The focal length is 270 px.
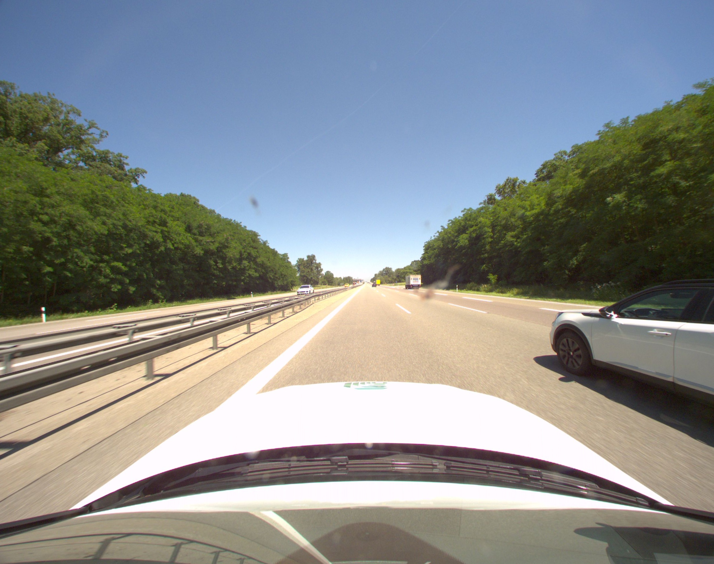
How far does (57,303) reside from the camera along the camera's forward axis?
25387 mm

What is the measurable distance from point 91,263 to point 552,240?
155 feet

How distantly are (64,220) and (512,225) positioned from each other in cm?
5242

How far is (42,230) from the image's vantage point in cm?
2118

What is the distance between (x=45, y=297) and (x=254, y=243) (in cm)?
3845

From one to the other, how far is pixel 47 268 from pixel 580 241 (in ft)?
155

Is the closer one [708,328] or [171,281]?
[708,328]

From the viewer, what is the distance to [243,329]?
9.33 meters

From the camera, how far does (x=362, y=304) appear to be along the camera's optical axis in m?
19.1

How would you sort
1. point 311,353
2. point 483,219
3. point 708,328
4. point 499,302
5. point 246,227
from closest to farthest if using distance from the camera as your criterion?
point 708,328, point 311,353, point 499,302, point 483,219, point 246,227

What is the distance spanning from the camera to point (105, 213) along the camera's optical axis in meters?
25.9

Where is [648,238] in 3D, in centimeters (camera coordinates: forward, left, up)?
(2010, -2159, 315)

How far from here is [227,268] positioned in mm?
48847

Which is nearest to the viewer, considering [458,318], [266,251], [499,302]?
[458,318]

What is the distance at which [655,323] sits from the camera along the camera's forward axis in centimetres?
321

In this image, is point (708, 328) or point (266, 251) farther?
point (266, 251)

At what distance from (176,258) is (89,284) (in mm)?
11480

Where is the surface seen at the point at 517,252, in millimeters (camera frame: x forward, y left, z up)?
(38926, -22689, 4004)

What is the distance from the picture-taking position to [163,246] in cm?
3299

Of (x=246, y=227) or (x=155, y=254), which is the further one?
(x=246, y=227)

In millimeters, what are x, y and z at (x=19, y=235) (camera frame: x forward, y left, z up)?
(20149, 25799, 3348)

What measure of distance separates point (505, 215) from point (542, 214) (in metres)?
6.20

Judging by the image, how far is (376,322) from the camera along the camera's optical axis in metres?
10.4
